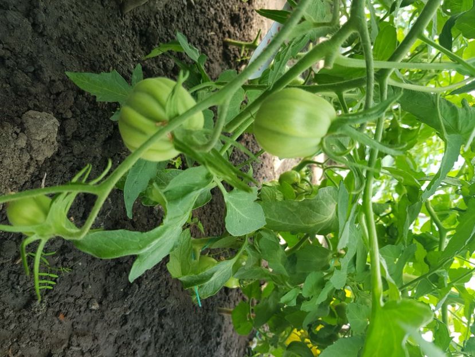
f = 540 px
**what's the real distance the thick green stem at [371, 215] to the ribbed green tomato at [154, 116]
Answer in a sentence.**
The distance of the thick green stem at [371, 215] from the ribbed green tomato at [154, 116] is about 19.8 centimetres.

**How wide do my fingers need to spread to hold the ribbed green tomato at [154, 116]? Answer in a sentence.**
To grasp the ribbed green tomato at [154, 116], the gripper must open about 5.7 centimetres.

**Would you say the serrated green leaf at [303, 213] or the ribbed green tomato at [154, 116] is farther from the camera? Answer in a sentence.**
Of the two, the serrated green leaf at [303, 213] and the ribbed green tomato at [154, 116], the farther is the serrated green leaf.

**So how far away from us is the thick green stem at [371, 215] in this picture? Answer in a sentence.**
The thick green stem at [371, 215] has a depth from the camera of 45.2 centimetres.

